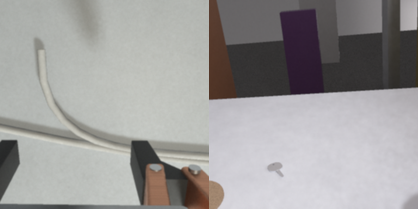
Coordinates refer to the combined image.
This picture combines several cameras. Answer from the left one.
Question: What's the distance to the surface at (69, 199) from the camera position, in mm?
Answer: 193

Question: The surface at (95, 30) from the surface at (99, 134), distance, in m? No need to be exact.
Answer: 0.07

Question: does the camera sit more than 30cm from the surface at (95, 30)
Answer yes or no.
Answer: no

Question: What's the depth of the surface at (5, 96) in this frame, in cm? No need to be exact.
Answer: 17

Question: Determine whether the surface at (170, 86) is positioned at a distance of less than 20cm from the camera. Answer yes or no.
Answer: yes

